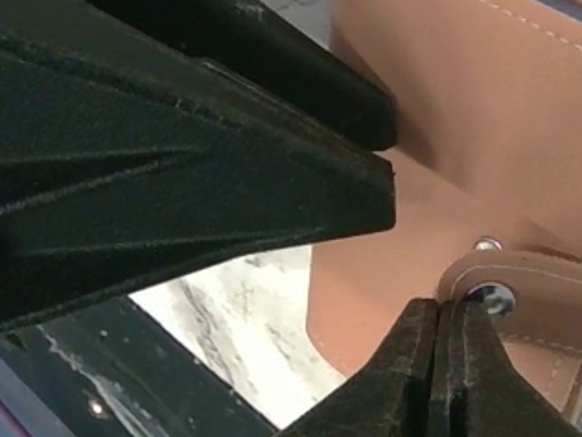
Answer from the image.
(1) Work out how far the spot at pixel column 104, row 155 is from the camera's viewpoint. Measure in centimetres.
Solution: approx. 13.4 centimetres
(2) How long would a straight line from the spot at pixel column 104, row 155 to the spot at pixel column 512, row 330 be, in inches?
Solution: approx. 3.0 inches
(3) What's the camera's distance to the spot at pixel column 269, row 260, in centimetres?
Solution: approx. 24.9 centimetres
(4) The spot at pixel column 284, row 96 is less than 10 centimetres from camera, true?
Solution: nope
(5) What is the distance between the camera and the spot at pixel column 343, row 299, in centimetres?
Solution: approx. 19.5 centimetres
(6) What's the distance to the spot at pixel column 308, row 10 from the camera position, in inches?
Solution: approx. 7.7 inches
